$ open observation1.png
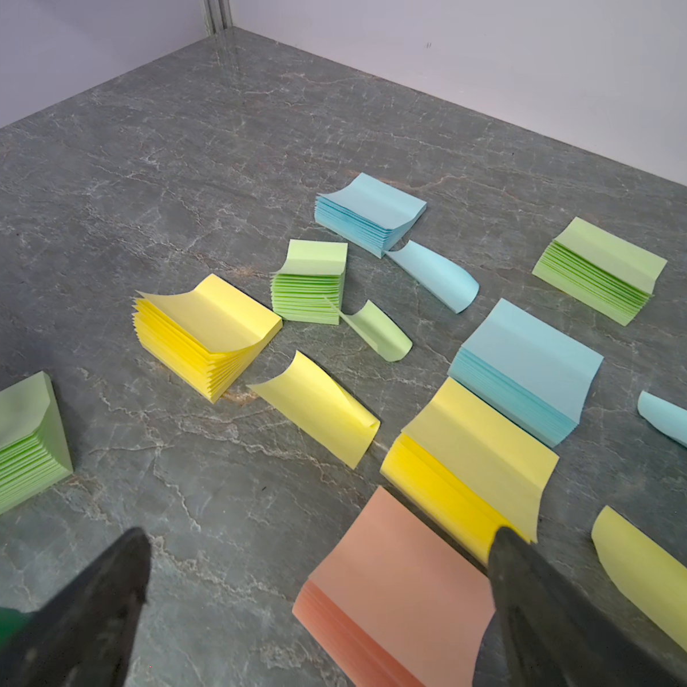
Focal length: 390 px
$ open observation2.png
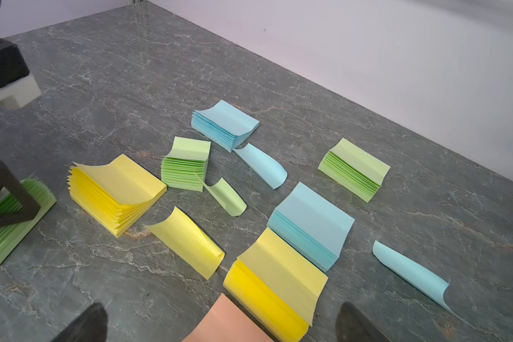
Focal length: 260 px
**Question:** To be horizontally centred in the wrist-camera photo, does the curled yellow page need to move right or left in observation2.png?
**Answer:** right

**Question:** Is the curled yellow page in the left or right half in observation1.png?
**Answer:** right

